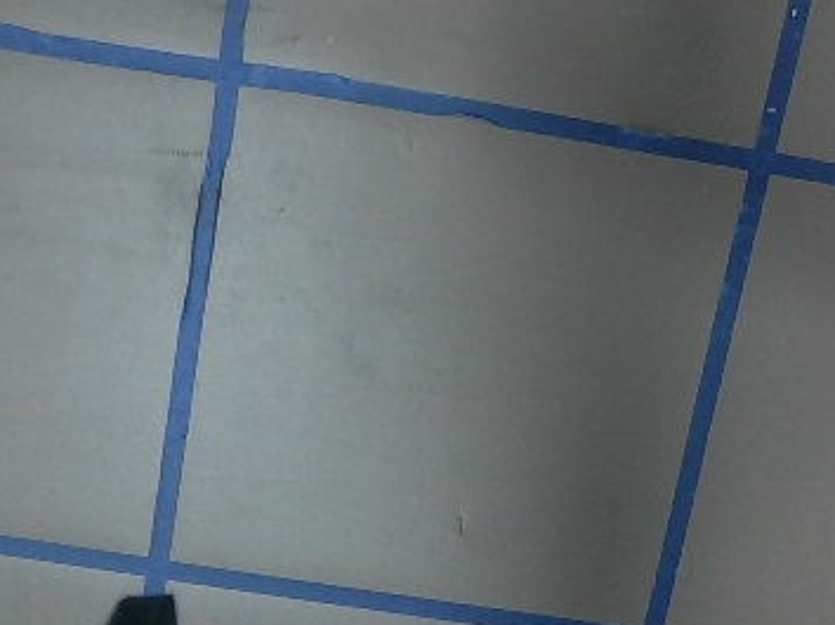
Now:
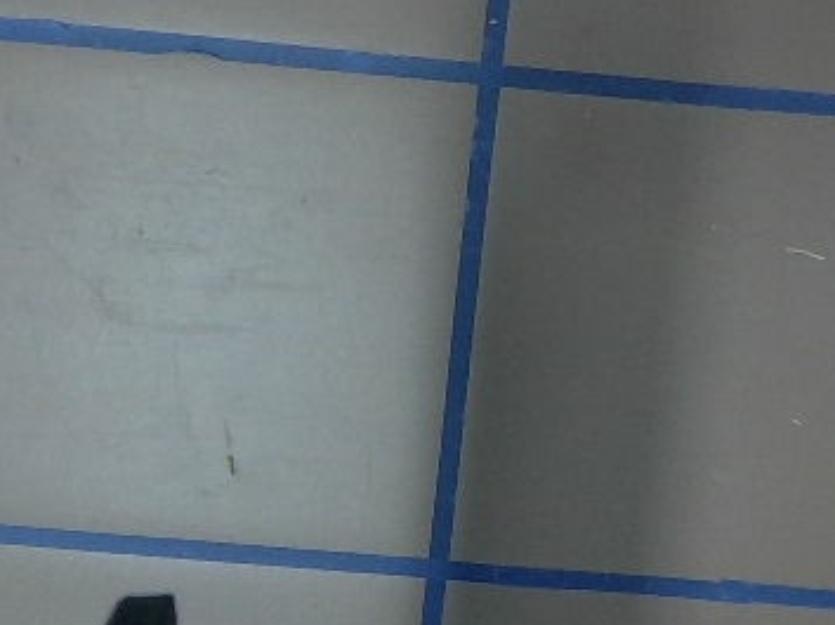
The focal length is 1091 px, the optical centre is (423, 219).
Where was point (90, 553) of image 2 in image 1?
[308, 602]
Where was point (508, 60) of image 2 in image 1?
[781, 148]
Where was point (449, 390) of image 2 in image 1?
[683, 467]
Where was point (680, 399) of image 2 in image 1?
out of view
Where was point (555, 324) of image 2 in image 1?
[795, 410]
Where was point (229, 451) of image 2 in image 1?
[459, 512]
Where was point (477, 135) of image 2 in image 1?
[741, 220]
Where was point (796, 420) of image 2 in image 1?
out of view
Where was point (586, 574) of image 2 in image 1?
out of view
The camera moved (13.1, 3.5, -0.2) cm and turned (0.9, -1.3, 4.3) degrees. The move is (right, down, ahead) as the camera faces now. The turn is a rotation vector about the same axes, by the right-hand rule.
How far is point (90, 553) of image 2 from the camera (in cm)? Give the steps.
Same point in image 1: (308, 602)
Lens distortion: small
Without the rotation = (308, 602) rotated by (-0.9, 1.3, -4.3) degrees = (362, 627)
Shift in x = 362 − 90 = 272 px
Pixels from centre = 362 − 423 = -61 px
Depth = (focal length × move right − pixels from centre × move ahead) ÷ shift = (1091 × 13.1 − (-61) × (-0.2)) ÷ 272 = (14292.1 − 12.2) ÷ 272 = 14279.9 ÷ 272 = 52.5 cm
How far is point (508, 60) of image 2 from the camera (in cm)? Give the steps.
Same point in image 1: (781, 148)
Lens distortion: small
Without the rotation = (781, 148) rotated by (-0.9, 1.3, -4.3) degrees = (802, 137)
Shift in x = 802 − 508 = 294 px
Pixels from centre = 802 − 423 = 379 px
Depth = (focal length × move right − pixels from centre × move ahead) ÷ shift = (1091 × 13.1 − 379 × (-0.2)) ÷ 294 = (14292.1 − (-75.8)) ÷ 294 = 14367.9 ÷ 294 = 48.9 cm
